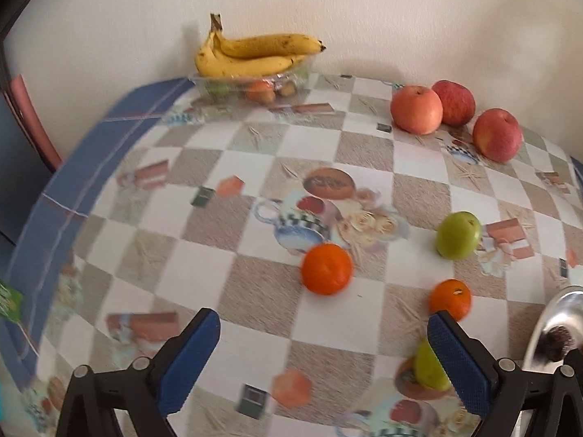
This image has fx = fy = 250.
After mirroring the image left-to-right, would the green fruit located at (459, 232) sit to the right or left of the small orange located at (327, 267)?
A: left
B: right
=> A
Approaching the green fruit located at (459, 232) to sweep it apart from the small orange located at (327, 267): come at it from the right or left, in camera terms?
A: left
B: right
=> A
